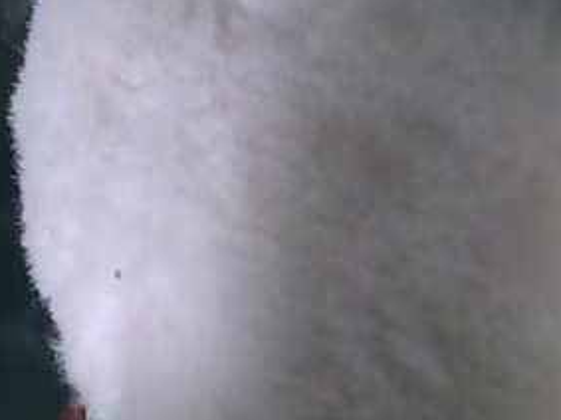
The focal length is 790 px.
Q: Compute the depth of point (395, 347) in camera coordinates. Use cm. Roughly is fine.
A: ~6 centimeters
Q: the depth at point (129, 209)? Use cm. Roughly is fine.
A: ~6 centimeters
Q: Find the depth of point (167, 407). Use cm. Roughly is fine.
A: ~6 centimeters
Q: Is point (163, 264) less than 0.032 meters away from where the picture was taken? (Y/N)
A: N
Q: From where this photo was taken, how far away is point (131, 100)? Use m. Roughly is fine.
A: ~0.06 meters
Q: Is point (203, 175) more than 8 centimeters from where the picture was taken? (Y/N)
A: N
